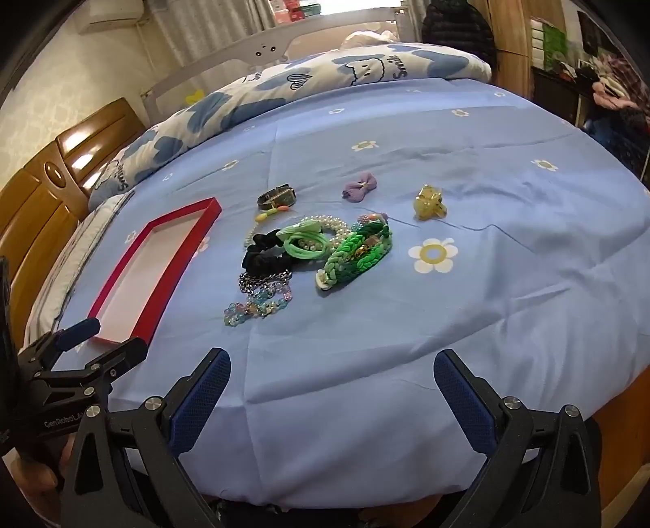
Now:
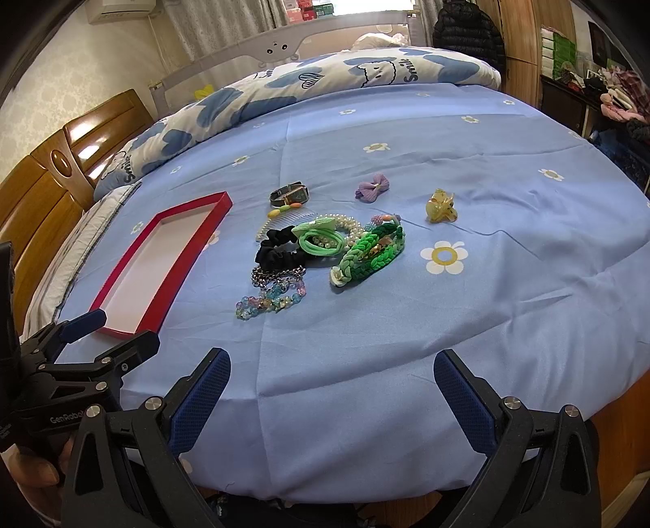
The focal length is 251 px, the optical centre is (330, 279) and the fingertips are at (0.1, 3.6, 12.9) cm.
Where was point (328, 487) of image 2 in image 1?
[320, 493]
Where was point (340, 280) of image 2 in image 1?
[325, 284]
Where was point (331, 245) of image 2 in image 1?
[316, 248]
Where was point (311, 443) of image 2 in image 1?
[301, 449]
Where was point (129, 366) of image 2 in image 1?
[117, 372]
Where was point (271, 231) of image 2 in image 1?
[258, 235]
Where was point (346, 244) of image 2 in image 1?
[332, 246]
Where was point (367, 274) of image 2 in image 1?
[353, 276]
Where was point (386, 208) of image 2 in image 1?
[374, 207]
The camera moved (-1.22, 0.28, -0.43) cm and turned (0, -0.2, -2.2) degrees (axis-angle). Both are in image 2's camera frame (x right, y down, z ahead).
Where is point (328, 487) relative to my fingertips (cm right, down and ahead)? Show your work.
Match in image 1: (320, 493)
Lens distortion: too large to triangulate
Depth by eye ≈ 12.8 cm
Right of the camera ≈ -0.2 cm
Down from the camera ≈ 14.3 cm
Offset = (right, down, depth) - fingertips = (-0.2, 14.3, 12.8) - (0.1, 3.6, 12.9) = (-0.3, 10.7, -0.1) cm
Would the fingertips close on that exact spot? no
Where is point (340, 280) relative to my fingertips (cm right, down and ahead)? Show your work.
Match in image 1: (325, 284)
Lens distortion: small
Without the rotation = (325, 284) rotated by (0, 0.2, 2.2) degrees = (326, 284)
Shift in x = 326 - 340 = -14 px
Pixels from centre = 326 - 330 = -4 px
Depth = (focal length * move right - pixels from centre * move ahead) / shift = (251 * (-1.22) - (-4) * (-0.43)) / (-14) = (-306.22 - 1.72) / (-14) = -307.94 / (-14) = 22.0 cm
Right of the camera = (x - centre x) * depth / focal length = (340 - 330) * 22.0 / 251 = 0.9 cm
Down from the camera = (y - centre y) * depth / focal length = (280 - 279) * 22.0 / 251 = 0.1 cm
Offset = (right, down, depth) - fingertips = (0.9, 0.1, 22.0) - (0.1, 3.6, 12.9) = (0.8, -3.5, 9.1) cm
Would the fingertips close on that exact spot? no
